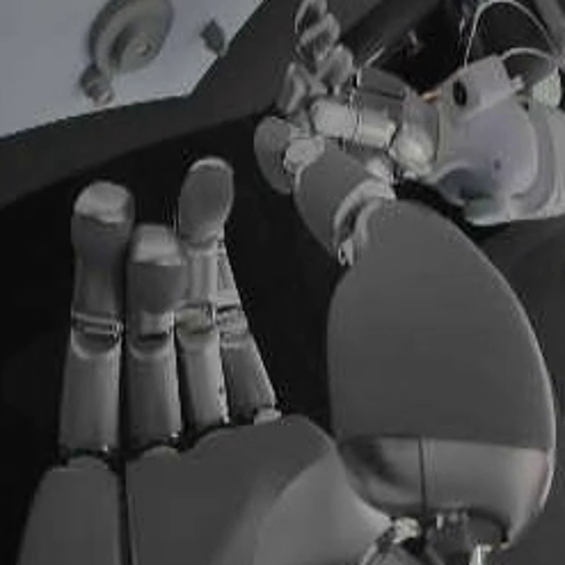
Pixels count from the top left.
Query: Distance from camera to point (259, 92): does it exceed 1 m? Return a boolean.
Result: false
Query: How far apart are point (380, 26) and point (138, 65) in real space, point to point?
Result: 1.428 m
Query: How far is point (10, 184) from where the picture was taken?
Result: 0.195 m
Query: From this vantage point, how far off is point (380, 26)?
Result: 1.185 m
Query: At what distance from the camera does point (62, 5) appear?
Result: 0.109 m
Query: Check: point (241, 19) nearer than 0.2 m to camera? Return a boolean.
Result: false
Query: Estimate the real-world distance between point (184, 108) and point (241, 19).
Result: 0.147 m
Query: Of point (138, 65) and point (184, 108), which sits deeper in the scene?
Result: point (184, 108)
